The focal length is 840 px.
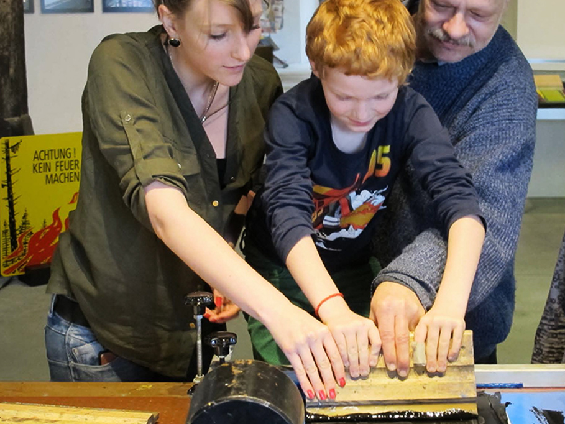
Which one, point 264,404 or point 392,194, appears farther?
point 392,194

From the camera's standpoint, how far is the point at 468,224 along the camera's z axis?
4.46 feet

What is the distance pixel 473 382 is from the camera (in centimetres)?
123

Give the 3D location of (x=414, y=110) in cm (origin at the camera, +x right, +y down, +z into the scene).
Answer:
(23, -18, 148)

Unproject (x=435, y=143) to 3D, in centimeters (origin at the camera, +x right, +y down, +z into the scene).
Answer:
(27, -12, 145)

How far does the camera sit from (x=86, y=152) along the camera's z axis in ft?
4.90

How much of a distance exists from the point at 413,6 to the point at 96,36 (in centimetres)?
289

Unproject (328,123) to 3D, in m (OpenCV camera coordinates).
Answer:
(0.08, -0.15, 1.47)

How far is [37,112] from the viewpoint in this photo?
14.3 ft

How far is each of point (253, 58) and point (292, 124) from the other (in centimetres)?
29

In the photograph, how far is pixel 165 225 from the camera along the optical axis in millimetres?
1299

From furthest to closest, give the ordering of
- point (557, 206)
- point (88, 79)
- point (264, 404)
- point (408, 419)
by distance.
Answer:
point (557, 206) > point (88, 79) > point (408, 419) > point (264, 404)

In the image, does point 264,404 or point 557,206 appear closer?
point 264,404

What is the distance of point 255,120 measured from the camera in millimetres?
1580

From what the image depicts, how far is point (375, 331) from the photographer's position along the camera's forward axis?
1.22 metres

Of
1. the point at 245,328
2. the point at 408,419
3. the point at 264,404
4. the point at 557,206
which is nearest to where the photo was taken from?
the point at 264,404

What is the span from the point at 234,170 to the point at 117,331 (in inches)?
14.3

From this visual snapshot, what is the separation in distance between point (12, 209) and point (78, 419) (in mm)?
2925

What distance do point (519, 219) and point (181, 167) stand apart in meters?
0.60

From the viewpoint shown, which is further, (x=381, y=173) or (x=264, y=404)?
(x=381, y=173)

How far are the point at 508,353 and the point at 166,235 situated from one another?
2.50 m

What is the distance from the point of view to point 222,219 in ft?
5.10

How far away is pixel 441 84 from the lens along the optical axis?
5.21ft
